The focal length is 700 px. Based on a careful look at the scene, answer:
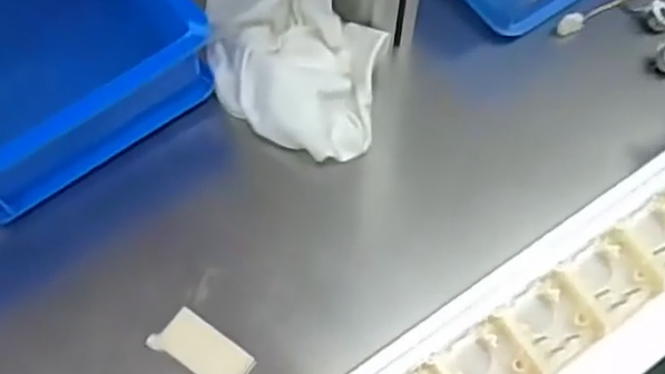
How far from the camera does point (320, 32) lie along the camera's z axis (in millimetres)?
657

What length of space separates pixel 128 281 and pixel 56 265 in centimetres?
6.5

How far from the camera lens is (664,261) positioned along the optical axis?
45.2 centimetres

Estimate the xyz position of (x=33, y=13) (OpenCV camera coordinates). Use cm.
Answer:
(-47.2, -27.3, 111.6)

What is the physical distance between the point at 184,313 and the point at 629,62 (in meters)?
0.491

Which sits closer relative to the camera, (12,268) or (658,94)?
(12,268)

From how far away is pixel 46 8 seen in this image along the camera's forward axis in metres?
1.117

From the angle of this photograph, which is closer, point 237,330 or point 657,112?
point 237,330

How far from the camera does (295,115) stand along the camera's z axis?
2.022 ft

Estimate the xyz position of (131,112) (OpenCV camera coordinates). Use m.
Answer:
(-0.173, -0.064, 0.607)

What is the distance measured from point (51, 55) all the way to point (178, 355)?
2.615ft

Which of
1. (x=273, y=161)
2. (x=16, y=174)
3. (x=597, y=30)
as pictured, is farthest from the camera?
(x=597, y=30)

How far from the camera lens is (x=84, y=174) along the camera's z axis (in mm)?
612

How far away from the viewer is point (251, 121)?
63.8cm

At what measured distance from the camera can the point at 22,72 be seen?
3.900ft

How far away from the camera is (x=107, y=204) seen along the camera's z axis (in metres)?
0.615

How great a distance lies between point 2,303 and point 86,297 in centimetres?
7.2

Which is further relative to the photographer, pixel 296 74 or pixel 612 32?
pixel 612 32

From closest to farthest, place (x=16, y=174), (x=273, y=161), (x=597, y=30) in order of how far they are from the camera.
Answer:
(x=16, y=174), (x=273, y=161), (x=597, y=30)

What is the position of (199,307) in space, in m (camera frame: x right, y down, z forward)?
(-0.110, 0.100, 0.579)

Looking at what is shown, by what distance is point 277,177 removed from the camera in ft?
2.104

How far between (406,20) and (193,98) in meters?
0.210

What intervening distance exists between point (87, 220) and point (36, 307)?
8.6 cm
